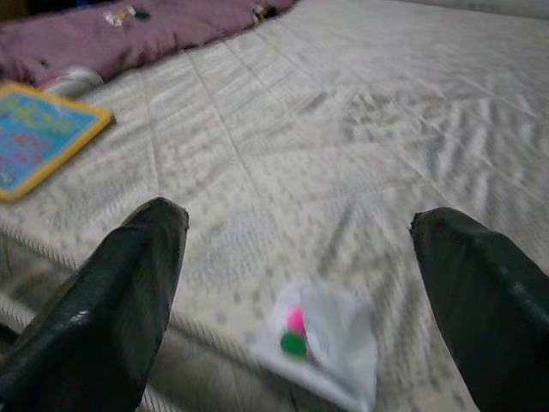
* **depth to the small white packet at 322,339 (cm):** 22
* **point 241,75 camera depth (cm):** 62
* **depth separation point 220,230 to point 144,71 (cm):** 30
